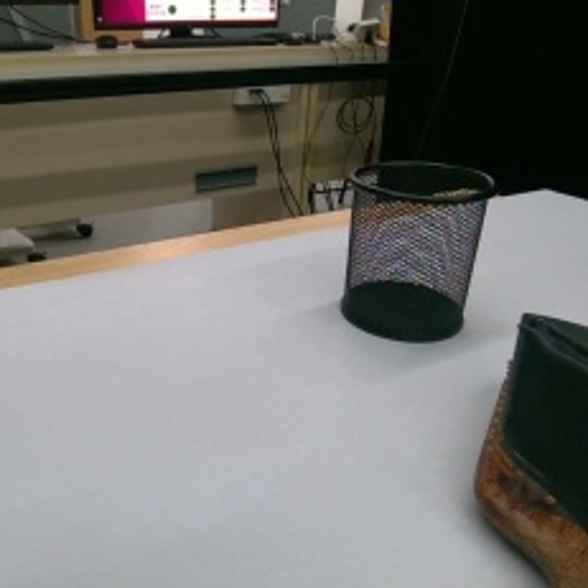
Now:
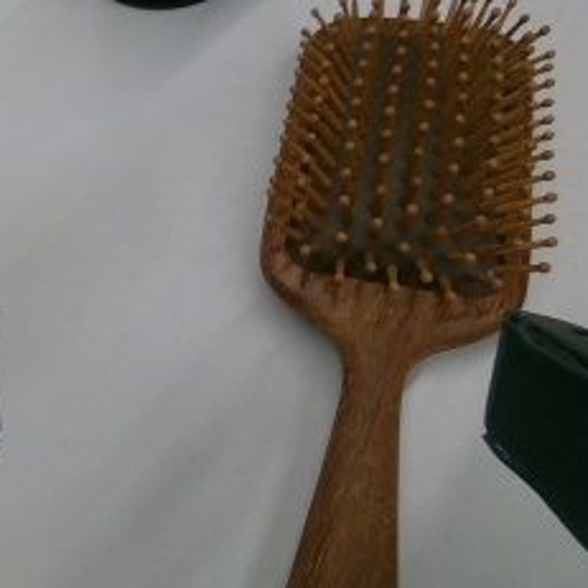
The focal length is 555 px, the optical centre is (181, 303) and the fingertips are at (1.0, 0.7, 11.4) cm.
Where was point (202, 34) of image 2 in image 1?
[421, 359]
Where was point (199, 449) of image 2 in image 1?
out of view
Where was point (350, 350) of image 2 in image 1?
[559, 564]
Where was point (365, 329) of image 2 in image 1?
[572, 553]
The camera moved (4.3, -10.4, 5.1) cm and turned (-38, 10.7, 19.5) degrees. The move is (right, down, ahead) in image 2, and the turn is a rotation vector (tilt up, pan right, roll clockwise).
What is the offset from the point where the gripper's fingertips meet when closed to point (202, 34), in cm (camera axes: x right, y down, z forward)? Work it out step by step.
In image 1: (421, 359)
Lens distortion: small
Corrected for the turn = (421, 359) rotated by (38, -10.7, -19.5) degrees = (277, -117)
Parallax in y = -117 - 34 = -151 px
Pixels from centre = -117 - 303 = -420 px
Depth = (focal length * move down - pixels from centre * move ahead) / parallax = (555 * (-10.4) - (-420) * 5.1) / (-151) = (-5772 - (-2142)) / (-151) = -3630 / (-151) = 24.0 cm
Right of the camera = (x - centre x) * depth / focal length = (202 - 181) * 24.0 / 555 = 0.9 cm
Down from the camera = (y - centre y) * depth / focal length = (34 - 303) * 24.0 / 555 = -11.6 cm
From the fingertips = (right, down, depth) - fingertips = (0.9, -11.6, 24.0) - (1.0, 0.7, 11.4) = (-0.1, -12.3, 12.6) cm
Is that point where the fingertips would close? no
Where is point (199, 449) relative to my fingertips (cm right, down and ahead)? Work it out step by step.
In image 1: out of view, so can't triangulate
Estimated depth ~ 17.1 cm
Right of the camera = (x - centre x) * depth / focal length = (199 - 181) * 17.1 / 555 = 0.6 cm
Down from the camera = (y - centre y) * depth / focal length = (449 - 303) * 17.1 / 555 = 4.5 cm
From the fingertips = (right, down, depth) - fingertips = (0.6, 4.5, 17.1) - (1.0, 0.7, 11.4) = (-0.4, 3.8, 5.7) cm
Is that point where the fingertips would close? no
